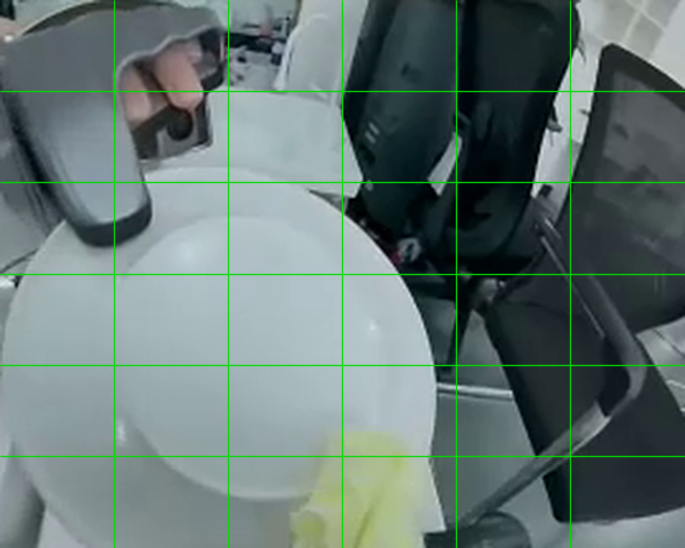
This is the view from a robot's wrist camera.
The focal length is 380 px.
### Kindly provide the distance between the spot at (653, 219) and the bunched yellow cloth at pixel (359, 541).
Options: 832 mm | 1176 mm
832 mm

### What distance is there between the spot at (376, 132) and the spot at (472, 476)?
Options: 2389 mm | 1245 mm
1245 mm

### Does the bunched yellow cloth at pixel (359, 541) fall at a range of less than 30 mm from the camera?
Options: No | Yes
No

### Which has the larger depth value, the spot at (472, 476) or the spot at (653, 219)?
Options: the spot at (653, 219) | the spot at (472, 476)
the spot at (472, 476)

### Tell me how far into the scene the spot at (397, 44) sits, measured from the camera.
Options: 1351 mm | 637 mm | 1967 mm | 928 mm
1351 mm

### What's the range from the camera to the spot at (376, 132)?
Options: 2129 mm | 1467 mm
1467 mm

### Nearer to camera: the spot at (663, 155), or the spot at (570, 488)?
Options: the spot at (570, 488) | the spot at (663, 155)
the spot at (570, 488)

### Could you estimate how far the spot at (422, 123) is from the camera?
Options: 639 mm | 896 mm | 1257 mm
1257 mm

